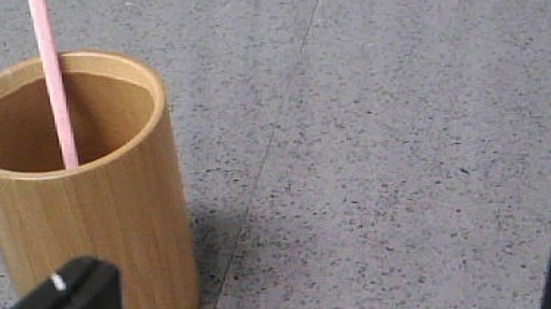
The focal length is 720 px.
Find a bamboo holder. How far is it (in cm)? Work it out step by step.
Pixel: (99, 212)
Opposite edges: (0, 252), (180, 173)
Size in the image = √((180 − 0)² + (252 − 173)²) = 197 px
Real size ≈ 7.7 cm
Depth = focal length × real size / size in the image = 720 × 7.7 / 197 = 28.1 cm
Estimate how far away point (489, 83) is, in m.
0.51
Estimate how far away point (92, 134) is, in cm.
34.2
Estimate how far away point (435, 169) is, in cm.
44.3
